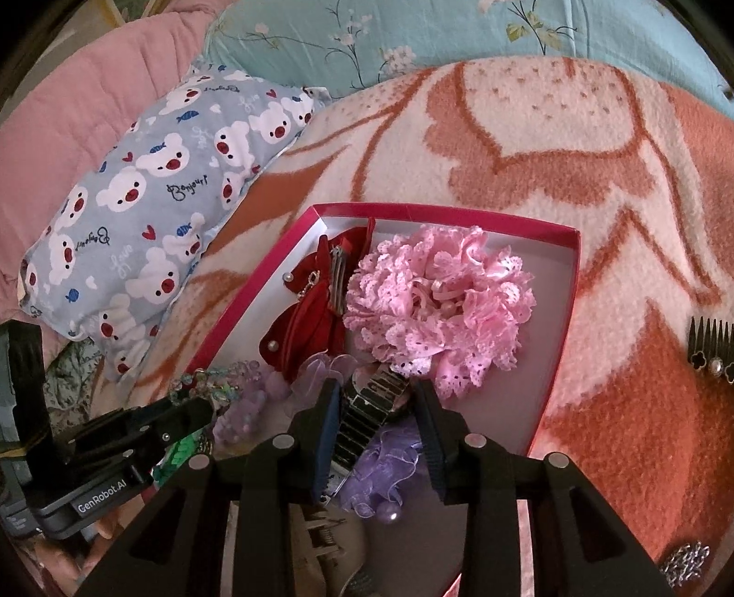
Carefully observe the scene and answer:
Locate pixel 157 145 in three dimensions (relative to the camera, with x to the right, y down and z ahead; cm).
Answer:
(-27.9, -20.7, 26.4)

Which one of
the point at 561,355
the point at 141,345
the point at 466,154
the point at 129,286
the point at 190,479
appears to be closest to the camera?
the point at 190,479

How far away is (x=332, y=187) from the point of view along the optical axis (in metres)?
0.292

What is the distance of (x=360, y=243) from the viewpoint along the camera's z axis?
198mm

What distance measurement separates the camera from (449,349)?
11.4cm

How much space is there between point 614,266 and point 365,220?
7.17 inches

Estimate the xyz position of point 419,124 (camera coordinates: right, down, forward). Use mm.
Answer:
(56, -193, 271)

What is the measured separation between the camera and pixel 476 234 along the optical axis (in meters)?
0.132

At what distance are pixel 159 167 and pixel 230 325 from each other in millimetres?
252

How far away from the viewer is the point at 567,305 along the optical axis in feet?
0.376

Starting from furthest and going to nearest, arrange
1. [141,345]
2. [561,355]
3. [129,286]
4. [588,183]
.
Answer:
[141,345] → [129,286] → [588,183] → [561,355]

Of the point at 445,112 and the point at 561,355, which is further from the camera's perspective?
the point at 445,112

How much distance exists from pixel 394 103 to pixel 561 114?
0.203m

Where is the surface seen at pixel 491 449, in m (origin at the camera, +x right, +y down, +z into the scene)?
(0.037, 0.044, 0.070)

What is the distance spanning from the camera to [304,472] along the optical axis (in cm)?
6.8

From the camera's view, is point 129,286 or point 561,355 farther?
point 129,286

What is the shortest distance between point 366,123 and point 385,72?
0.104 meters

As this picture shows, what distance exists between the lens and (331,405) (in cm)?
10.1

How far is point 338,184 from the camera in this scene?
0.949ft

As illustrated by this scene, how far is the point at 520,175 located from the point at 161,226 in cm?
38.3

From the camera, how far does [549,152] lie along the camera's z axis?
18.6 centimetres

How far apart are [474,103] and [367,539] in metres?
0.376

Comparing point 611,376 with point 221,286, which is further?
point 221,286
